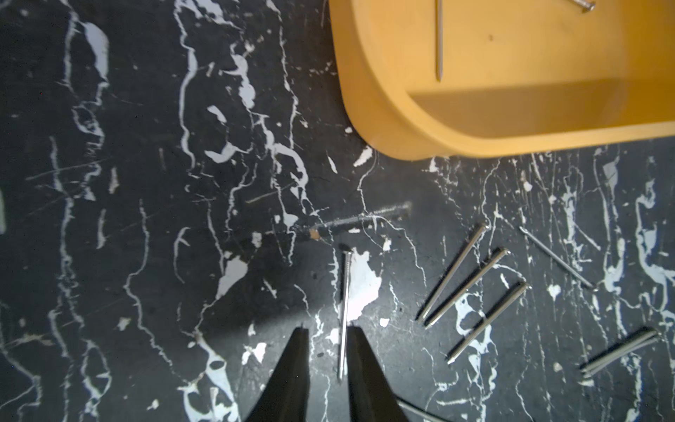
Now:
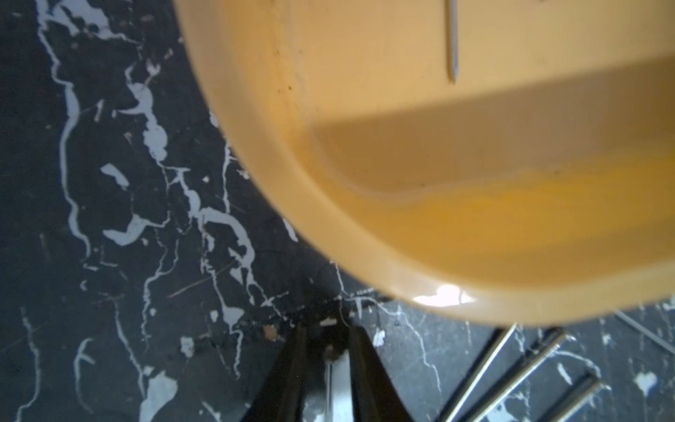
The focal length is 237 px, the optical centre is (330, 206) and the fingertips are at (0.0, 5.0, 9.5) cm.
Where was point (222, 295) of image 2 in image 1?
[283, 204]
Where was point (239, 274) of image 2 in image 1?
[297, 191]
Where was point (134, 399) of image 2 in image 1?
[215, 275]
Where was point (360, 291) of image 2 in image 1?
[376, 211]
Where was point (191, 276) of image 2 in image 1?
[263, 189]
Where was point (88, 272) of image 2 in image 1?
[191, 178]
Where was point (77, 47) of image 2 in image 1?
[200, 26]
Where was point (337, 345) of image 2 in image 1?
[360, 247]
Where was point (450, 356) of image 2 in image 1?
[433, 263]
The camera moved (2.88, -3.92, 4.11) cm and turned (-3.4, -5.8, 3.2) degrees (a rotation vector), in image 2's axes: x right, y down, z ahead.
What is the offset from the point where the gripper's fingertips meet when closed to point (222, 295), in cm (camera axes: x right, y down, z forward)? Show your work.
Same point in image 1: (283, 204)
Lens distortion: small
With the camera's turn undone = (283, 204) rotated by (3.4, 5.8, -3.2) degrees = (307, 192)
Parallax in y = 192 − 295 = -103 px
Pixels from centre = 192 − 206 = -14 px
Depth = (focal length × move down − pixels from centre × move ahead) / parallax = (237 × (-3.92) − (-14) × 4.11) / (-103) = (-929.04 − (-57.54)) / (-103) = -871.5 / (-103) = 8.5 cm
Right of the camera ≈ -3.9 cm
Down from the camera ≈ 3.0 cm
From the fingertips = (right, down, depth) − fingertips = (-3.9, 3.0, 8.5) − (0.0, 5.0, 9.5) = (-3.9, -2.0, -1.0) cm
Would closing now pinch that exact spot? no
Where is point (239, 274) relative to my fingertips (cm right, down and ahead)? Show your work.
Same point in image 1: (297, 191)
Lens distortion: small
With the camera's turn undone = (297, 191) rotated by (3.4, 5.8, -3.2) degrees = (320, 178)
Parallax in y = 178 − 274 = -96 px
Pixels from centre = 178 − 206 = -28 px
Depth = (focal length × move down − pixels from centre × move ahead) / parallax = (237 × (-3.92) − (-28) × 4.11) / (-96) = (-929.04 − (-115.08)) / (-96) = -813.96 / (-96) = 8.5 cm
Right of the camera = (x − centre x) × depth / focal length = (239 − 330) × 8.5 / 237 = -3.3 cm
Down from the camera = (y − centre y) × depth / focal length = (274 − 206) × 8.5 / 237 = 2.4 cm
From the fingertips = (right, down, depth) − fingertips = (-3.3, 2.4, 8.5) − (0.0, 5.0, 9.5) = (-3.3, -2.6, -1.0) cm
Would closing now pinch that exact spot? no
